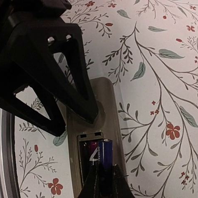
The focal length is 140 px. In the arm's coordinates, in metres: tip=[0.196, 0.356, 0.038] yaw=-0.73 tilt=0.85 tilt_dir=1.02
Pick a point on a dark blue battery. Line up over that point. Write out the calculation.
Dark blue battery: pixel (106, 151)
Spot straight below the gripper: (105, 170)
Offset right in the picture ≈ 0.003 m
Offset up in the picture ≈ 0.013 m
Picture right, in the arm's axes = (cos(yaw), sin(yaw)) = (cos(-0.73), sin(-0.73)) = (0.745, -0.667)
Picture up, in the arm's axes = (-sin(yaw), cos(yaw)) = (0.667, 0.745)
Move = offset right * picture right + offset up * picture up = 0.003 * (0.745, -0.667) + 0.013 * (0.667, 0.745) = (0.011, 0.008) m
Goal = tip + move = (0.196, 0.356) + (0.011, 0.008) = (0.207, 0.364) m
Distance to move = sqrt(0.011^2 + 0.008^2) = 0.014 m
Lined up already (within 0.02 m)? 0.014 < 0.02, so yes
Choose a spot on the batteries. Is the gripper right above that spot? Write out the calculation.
Batteries: pixel (91, 147)
Spot straight below the gripper: (105, 170)
Offset right in the picture ≈ -0.013 m
Offset up in the picture ≈ 0.018 m
Picture right, in the arm's axes = (cos(yaw), sin(yaw)) = (cos(-0.73), sin(-0.73)) = (0.745, -0.667)
Picture up, in the arm's axes = (-sin(yaw), cos(yaw)) = (0.667, 0.745)
Move = offset right * picture right + offset up * picture up = -0.013 * (0.745, -0.667) + 0.018 * (0.667, 0.745) = (0.002, 0.022) m
Goal = tip + move = (0.196, 0.356) + (0.002, 0.022) = (0.198, 0.378) m
Distance to move = sqrt(0.002^2 + 0.022^2) = 0.022 m
Lined up (within 0.02 m)? 0.022 >= 0.02, so no
